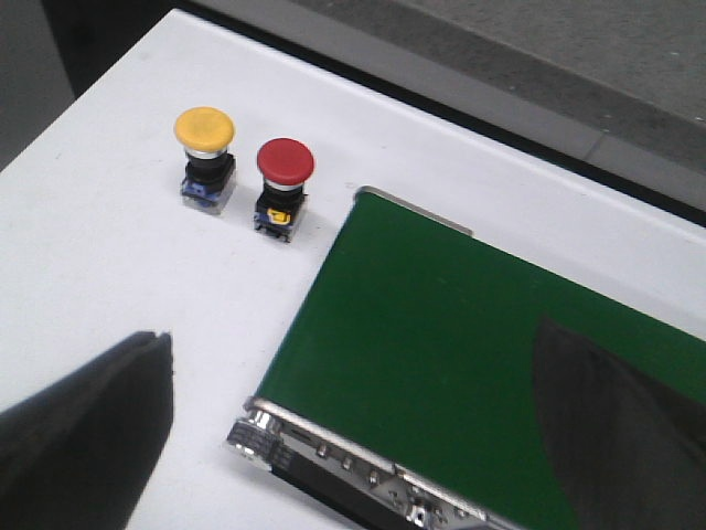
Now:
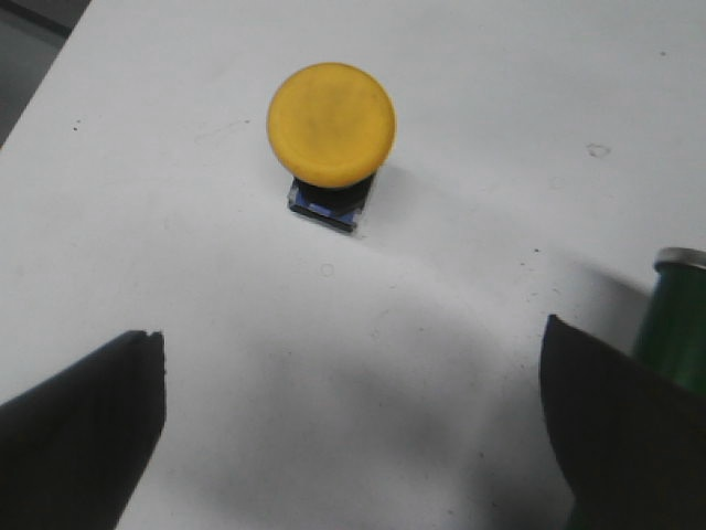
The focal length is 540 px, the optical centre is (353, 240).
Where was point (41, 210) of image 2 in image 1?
[29, 195]
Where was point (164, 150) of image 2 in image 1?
[110, 171]
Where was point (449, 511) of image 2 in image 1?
[263, 350]
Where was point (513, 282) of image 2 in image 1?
[305, 240]
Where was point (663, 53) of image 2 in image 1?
[383, 146]
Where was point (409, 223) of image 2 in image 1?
[249, 211]
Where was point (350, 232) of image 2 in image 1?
[215, 213]
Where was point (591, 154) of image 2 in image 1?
[347, 185]
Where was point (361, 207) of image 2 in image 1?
[220, 190]
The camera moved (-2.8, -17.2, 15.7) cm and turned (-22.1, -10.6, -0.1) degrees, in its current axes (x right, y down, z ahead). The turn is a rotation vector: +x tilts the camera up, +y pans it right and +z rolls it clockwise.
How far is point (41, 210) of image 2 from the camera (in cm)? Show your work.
Same point in image 1: (29, 195)
Lens distortion: small
Corrected for the turn = (29, 195) rotated by (22.1, 10.6, 0.1) degrees = (127, -19)
Disparity in y = -19 - 210 = -229 px
Pixels from centre = -19 - 240 = -259 px
Depth = (focal length × move down - pixels from centre × move ahead) / disparity = (540 × (-17.2) - (-259) × 15.7) / (-229) = (-9288 - (-4066.3)) / (-229) = -5221.7 / (-229) = 22.8 cm
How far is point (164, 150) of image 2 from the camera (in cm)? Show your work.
Same point in image 1: (110, 171)
Lens distortion: small
Corrected for the turn = (110, 171) rotated by (22.1, 10.6, 0.1) degrees = (200, -52)
Disparity in y = -52 - 150 = -202 px
Pixels from centre = -52 - 240 = -292 px
Depth = (focal length × move down - pixels from centre × move ahead) / disparity = (540 × (-17.2) - (-292) × 15.7) / (-202) = (-9288 - (-4584.4)) / (-202) = -4703.6 / (-202) = 23.3 cm
